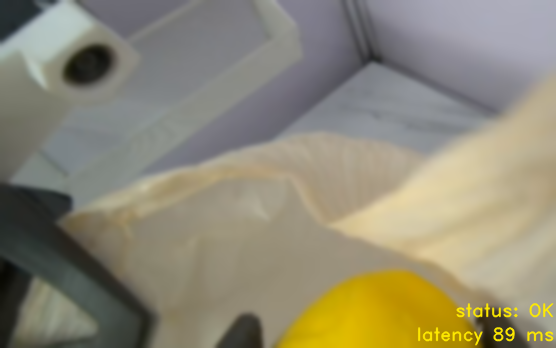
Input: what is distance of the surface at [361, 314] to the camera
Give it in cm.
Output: about 8.1 centimeters
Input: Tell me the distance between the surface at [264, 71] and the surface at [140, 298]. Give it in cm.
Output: about 34.8 centimeters
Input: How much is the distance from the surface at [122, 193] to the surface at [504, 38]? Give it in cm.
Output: about 40.2 centimeters
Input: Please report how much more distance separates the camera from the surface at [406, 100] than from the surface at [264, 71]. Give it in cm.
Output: about 7.1 centimeters
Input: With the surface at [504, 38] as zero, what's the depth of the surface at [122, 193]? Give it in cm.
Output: about -19.6 centimeters
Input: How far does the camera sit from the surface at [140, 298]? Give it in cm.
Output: about 15.5 centimeters
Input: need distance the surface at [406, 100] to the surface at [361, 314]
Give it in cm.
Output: about 50.5 centimeters
